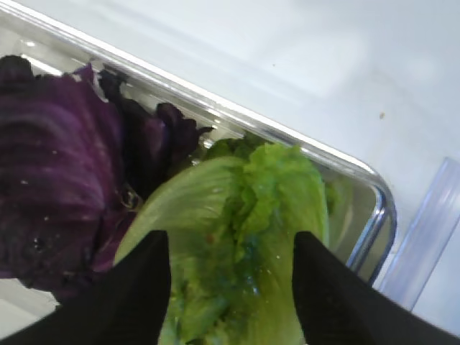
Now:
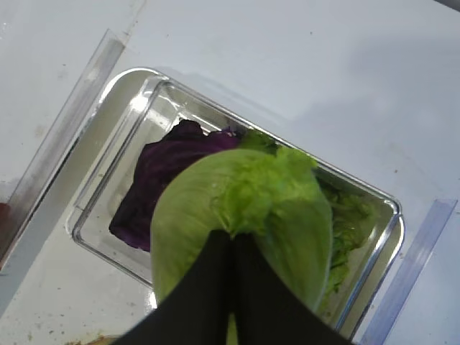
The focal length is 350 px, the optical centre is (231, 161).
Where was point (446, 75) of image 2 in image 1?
out of view
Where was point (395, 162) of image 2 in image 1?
[381, 102]
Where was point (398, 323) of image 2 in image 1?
out of view
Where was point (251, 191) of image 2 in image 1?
moved
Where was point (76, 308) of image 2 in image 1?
out of view
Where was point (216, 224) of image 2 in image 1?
moved
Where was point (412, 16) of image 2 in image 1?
out of view
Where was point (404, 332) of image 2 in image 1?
out of view
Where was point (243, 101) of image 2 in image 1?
[125, 18]
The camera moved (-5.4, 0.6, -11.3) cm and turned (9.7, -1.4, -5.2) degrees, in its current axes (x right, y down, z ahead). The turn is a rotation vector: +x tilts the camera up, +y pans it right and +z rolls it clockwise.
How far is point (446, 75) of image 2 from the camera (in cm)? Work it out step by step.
In image 1: out of view, so can't triangulate
Depth: about 29.1 cm
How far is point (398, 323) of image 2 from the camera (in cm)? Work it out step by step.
In image 1: out of view, so can't triangulate
Depth: about 27.3 cm
